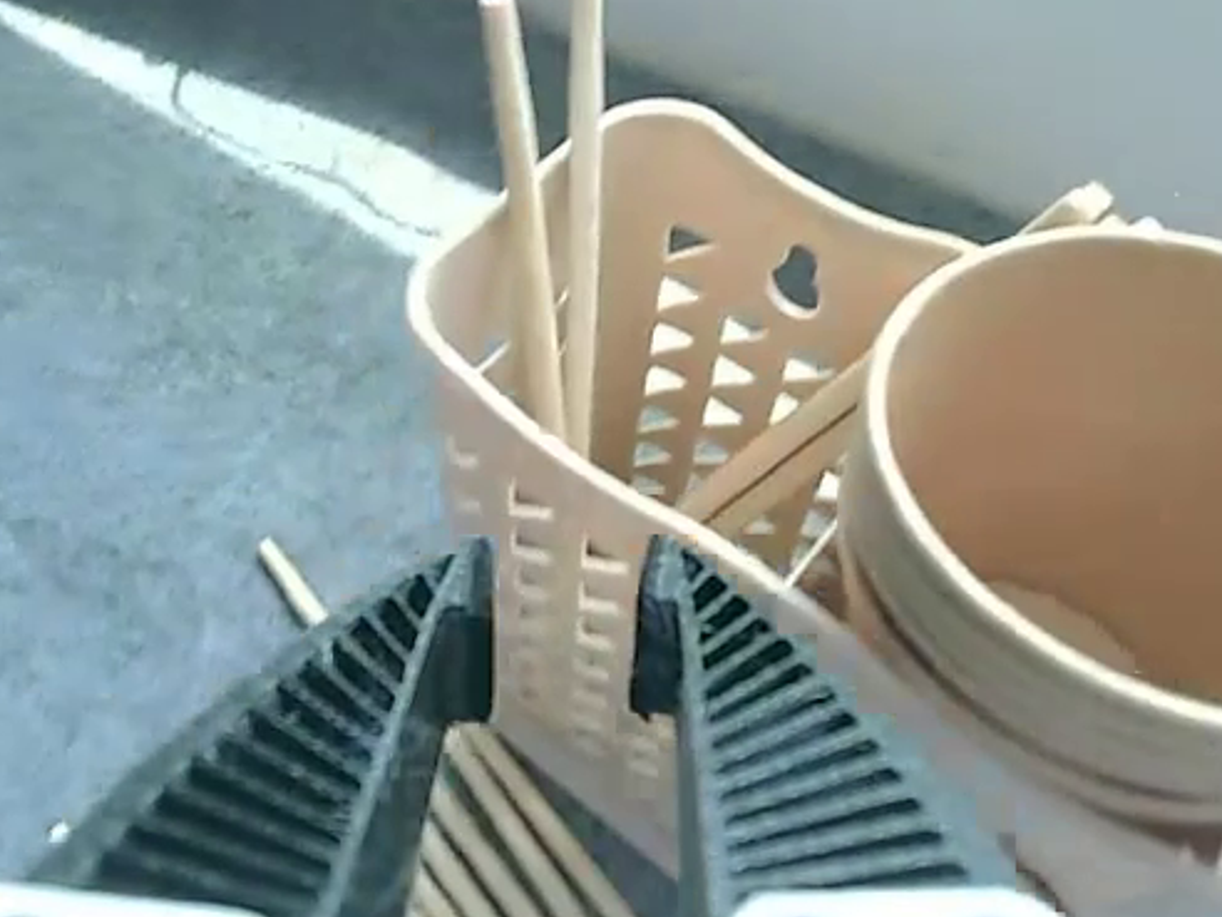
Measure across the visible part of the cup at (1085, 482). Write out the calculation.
Real span ≈ 7.5 cm
Endpoints: (1085, 227), (1085, 798)
Span in pixels = 798 − 227 = 571 px
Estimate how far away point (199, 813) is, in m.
0.09
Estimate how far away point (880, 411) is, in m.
0.14
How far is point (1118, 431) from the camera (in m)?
0.18
